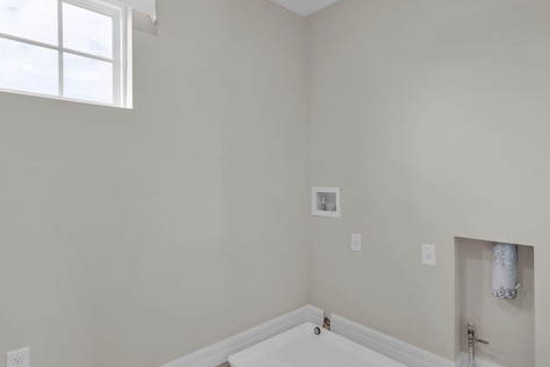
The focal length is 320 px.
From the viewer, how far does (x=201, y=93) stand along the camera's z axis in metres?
2.02

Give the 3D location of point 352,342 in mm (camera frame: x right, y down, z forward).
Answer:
(506, 1044, 2191)

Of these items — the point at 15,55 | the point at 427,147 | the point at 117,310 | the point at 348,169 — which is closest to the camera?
the point at 15,55

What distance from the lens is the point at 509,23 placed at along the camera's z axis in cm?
171

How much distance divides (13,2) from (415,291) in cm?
264

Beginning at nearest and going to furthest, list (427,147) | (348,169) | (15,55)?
(15,55)
(427,147)
(348,169)

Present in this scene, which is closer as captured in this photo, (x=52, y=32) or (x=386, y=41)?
(x=52, y=32)

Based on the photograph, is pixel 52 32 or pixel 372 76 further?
pixel 372 76

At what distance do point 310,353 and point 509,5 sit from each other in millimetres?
2282

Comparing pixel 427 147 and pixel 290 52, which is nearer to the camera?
pixel 427 147

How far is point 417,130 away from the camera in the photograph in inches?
80.7

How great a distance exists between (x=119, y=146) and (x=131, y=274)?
0.69 meters

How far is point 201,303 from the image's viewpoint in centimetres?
203

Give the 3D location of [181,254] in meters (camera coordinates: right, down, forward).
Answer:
(-0.57, 0.43, 1.93)

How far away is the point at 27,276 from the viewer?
1401mm

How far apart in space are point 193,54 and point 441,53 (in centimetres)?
148

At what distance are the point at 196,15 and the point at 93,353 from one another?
6.48 ft

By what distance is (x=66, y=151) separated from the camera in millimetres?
1496

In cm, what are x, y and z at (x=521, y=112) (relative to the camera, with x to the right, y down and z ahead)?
(124, -36, 168)

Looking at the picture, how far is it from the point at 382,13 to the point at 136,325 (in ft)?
8.04

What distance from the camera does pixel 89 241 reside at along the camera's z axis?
1.57m

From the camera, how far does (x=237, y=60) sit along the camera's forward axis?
7.26ft

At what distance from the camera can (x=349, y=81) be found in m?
2.38
